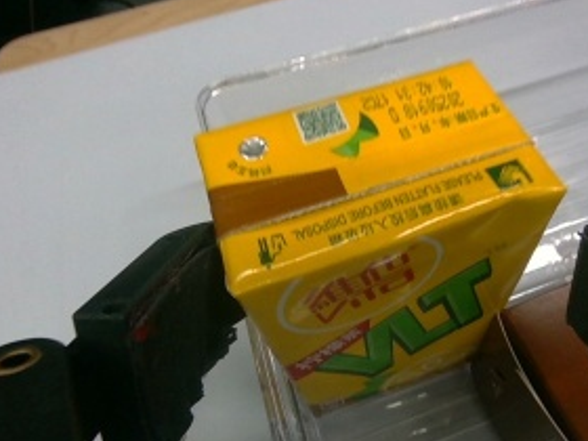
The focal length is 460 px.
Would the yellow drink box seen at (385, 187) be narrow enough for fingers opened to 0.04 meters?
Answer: No
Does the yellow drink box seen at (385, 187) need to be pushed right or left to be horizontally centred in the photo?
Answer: Left
